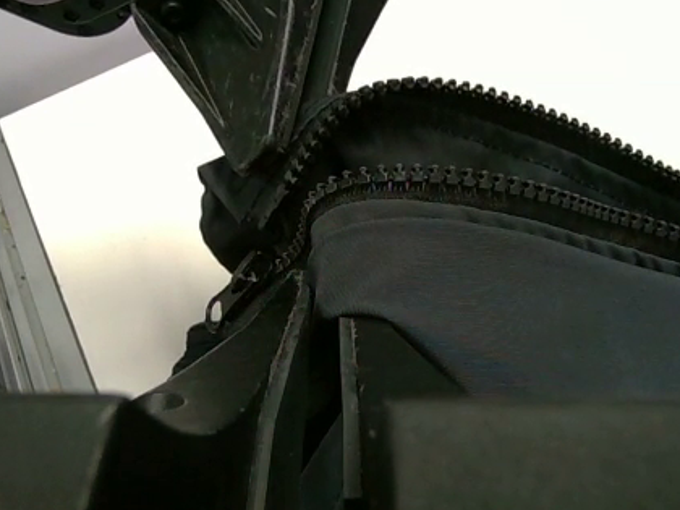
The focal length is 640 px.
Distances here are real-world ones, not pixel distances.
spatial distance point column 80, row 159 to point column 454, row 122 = 56.7 centimetres
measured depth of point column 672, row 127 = 52.5 centimetres
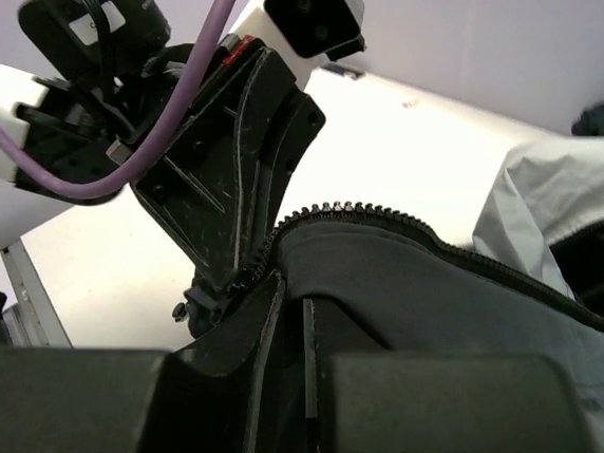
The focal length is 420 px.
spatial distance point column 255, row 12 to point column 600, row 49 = 50.8 centimetres
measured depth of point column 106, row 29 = 23.5 centimetres
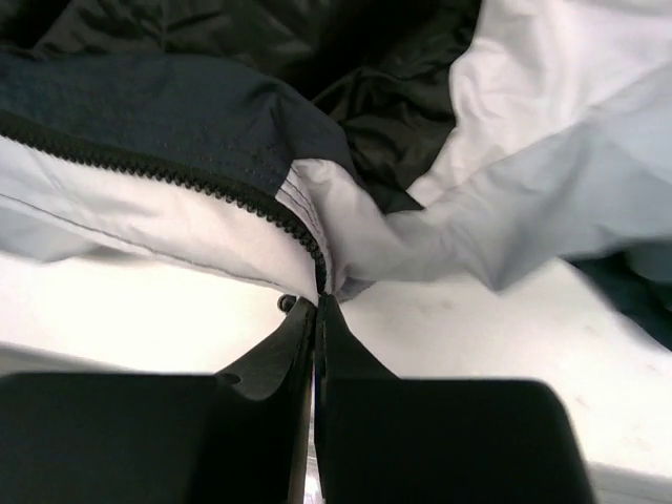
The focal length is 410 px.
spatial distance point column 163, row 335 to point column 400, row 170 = 22.4 centimetres
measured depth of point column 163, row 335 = 32.7 centimetres
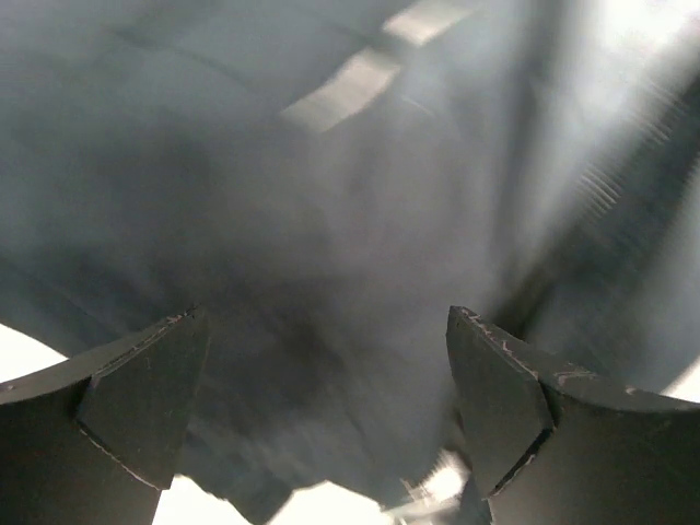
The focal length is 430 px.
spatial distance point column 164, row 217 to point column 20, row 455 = 11.9 centimetres
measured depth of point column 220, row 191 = 17.6 centimetres
